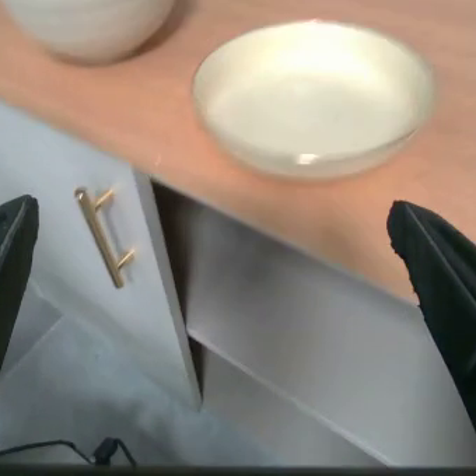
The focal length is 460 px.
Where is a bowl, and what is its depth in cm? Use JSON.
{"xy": [90, 13], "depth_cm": 28.5}
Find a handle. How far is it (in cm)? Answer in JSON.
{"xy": [90, 207], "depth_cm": 39.0}
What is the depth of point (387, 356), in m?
0.54
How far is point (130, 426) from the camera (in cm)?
91.3
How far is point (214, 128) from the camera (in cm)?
24.0
